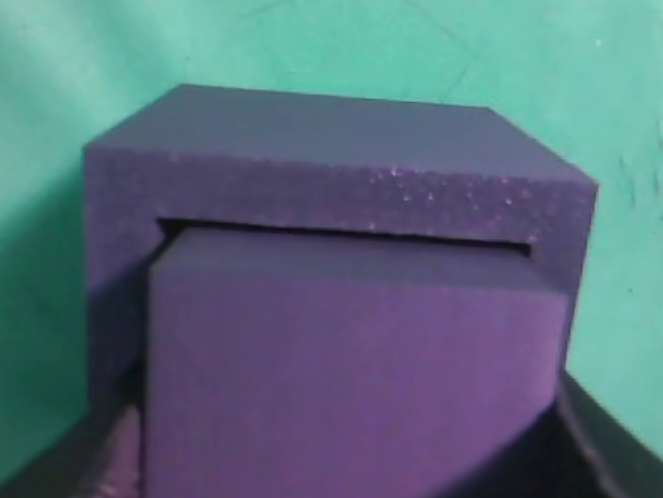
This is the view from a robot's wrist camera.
Looking at this photo, what's the depth of pixel (x=512, y=432)?
Its depth is about 10.1 centimeters.

Looking at this photo, what's the depth of the groove at (x=340, y=168)?
Its depth is about 11.3 centimeters.

Looking at this photo, what's the depth of pixel (x=520, y=281)?
Its depth is about 10.1 centimeters.

Looking at this photo, what's the depth of pixel (x=570, y=8)?
Its depth is about 18.5 centimeters.

Looking at this photo, what's the depth of pixel (x=99, y=497)?
Its depth is about 8.8 centimeters.

Looking at this photo, what's the depth of pixel (x=129, y=53)?
Its depth is about 18.7 centimeters.

Quick one: depth of pixel (x=615, y=365)?
Pixel (x=615, y=365) sits about 21.5 centimeters away.

How far is pixel (x=512, y=432) to the groove at (x=340, y=168)?
About 4.5 centimeters apart.

